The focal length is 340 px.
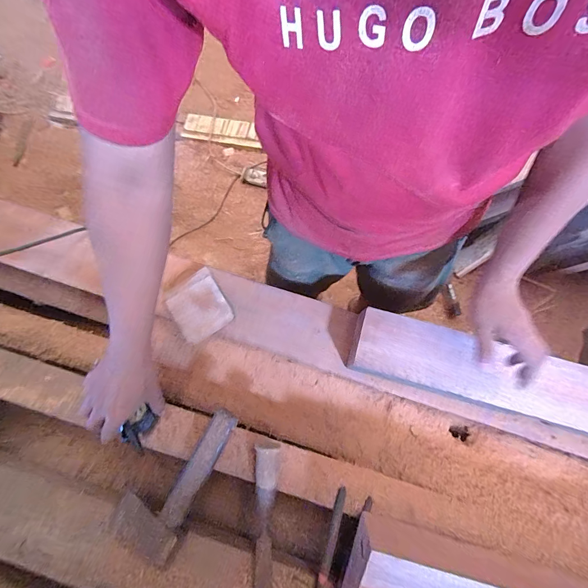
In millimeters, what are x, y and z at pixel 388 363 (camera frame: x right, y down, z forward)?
(163, 119, 578)

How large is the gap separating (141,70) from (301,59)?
118 mm

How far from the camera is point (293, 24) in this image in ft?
0.58

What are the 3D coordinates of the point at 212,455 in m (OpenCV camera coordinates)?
(-0.129, 0.255, 0.529)

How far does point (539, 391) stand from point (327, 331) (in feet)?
1.20

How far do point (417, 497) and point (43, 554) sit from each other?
1.961 feet

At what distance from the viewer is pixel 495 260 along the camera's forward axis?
45.2 cm

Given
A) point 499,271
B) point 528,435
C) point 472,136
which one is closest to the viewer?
point 472,136

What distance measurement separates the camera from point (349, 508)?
1.765ft

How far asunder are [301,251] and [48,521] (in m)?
0.61

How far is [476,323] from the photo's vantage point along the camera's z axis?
0.47 metres

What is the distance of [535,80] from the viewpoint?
0.593ft

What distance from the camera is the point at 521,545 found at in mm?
514

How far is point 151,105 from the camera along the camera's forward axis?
0.25 metres

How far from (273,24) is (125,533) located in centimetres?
66.9

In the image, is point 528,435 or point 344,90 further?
point 528,435

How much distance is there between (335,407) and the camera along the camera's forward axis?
2.200 ft

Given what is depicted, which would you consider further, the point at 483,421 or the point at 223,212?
the point at 223,212

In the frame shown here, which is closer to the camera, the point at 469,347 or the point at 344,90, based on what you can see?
the point at 344,90

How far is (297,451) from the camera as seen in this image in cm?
57.6

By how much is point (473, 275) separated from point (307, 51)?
140.8 cm

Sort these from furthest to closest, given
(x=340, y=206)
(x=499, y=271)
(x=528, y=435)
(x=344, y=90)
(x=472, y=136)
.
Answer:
1. (x=528, y=435)
2. (x=499, y=271)
3. (x=340, y=206)
4. (x=472, y=136)
5. (x=344, y=90)

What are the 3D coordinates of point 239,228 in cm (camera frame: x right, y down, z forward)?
(-25.3, -30.5, 155.3)
